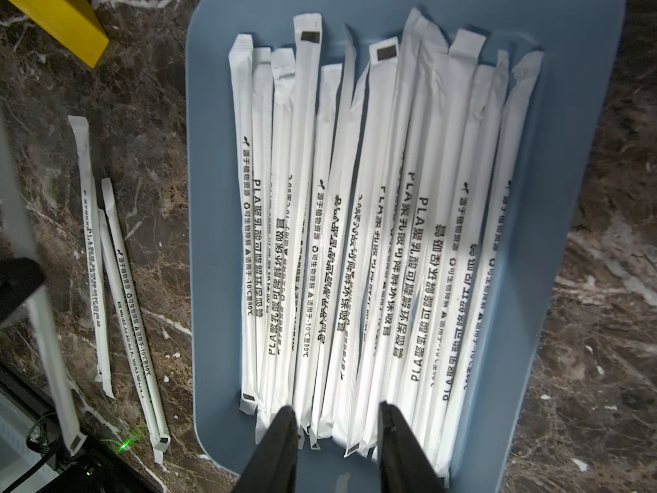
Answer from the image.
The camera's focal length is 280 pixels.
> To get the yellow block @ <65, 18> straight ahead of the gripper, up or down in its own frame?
Up
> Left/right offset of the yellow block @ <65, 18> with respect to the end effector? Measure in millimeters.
Left by 197 millimeters
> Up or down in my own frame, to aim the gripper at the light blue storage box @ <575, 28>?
Up
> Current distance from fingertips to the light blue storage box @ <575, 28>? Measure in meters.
0.162 meters
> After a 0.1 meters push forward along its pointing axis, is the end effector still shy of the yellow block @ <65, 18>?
Yes
